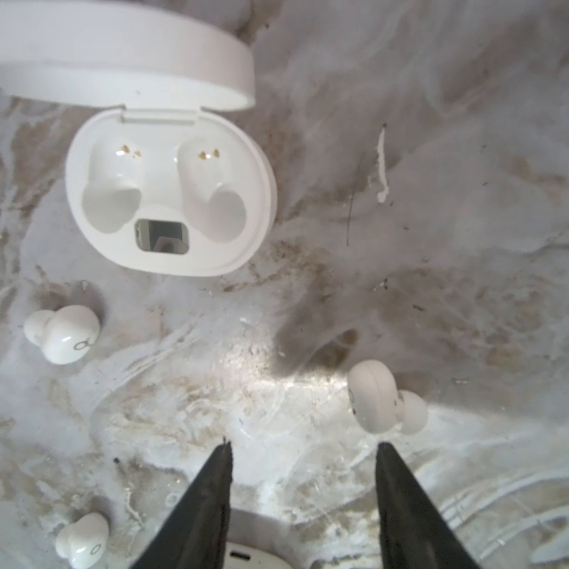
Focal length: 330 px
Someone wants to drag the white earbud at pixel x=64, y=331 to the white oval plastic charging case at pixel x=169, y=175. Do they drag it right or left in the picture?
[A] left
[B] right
[B]
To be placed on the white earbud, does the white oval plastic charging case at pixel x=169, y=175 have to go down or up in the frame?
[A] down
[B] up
[A]
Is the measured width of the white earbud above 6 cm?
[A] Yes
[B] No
[B]
